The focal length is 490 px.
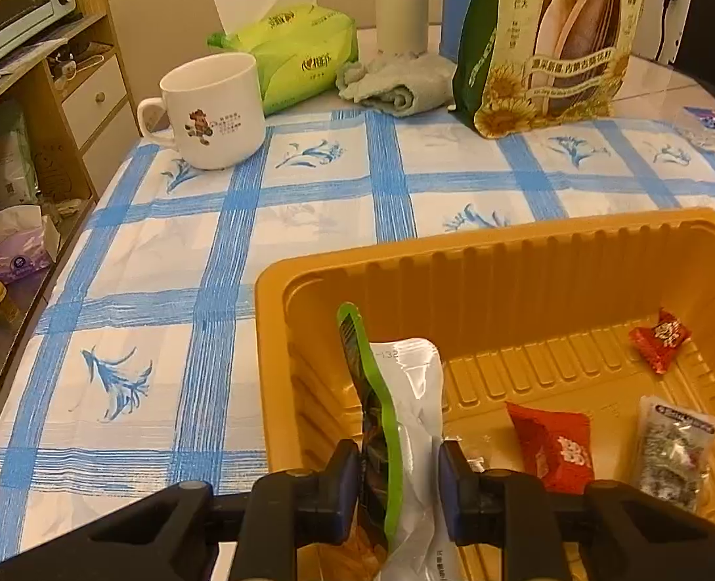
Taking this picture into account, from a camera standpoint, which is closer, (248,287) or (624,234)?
(624,234)

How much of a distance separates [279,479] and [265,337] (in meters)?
0.109

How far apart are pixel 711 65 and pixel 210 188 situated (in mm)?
919

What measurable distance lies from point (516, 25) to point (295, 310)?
29.3 centimetres

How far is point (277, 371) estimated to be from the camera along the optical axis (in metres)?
0.186

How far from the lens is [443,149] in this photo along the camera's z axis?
41.2 cm

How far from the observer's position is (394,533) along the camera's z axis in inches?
4.72

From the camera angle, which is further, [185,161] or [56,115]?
[56,115]

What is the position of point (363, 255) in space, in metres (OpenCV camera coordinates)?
(0.003, -0.016, 0.226)

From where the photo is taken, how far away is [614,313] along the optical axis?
0.860 feet

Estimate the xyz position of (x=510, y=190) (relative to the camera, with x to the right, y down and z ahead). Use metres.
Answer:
(0.118, -0.080, 0.366)

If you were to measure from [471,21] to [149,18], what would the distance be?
0.979 m

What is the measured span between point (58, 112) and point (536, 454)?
1.037 m

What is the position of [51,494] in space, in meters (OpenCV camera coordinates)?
(-0.172, 0.107, 0.215)

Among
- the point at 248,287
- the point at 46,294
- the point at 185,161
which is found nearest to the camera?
the point at 248,287

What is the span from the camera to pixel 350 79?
48.9 cm

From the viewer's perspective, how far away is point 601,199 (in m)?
0.358

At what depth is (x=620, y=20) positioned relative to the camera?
36.7cm

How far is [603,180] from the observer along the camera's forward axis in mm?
375

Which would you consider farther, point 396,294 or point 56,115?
point 56,115

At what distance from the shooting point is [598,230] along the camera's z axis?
232 millimetres

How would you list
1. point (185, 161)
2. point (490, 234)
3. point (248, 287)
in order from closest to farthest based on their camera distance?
point (490, 234) → point (248, 287) → point (185, 161)

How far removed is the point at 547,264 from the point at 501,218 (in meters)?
0.113
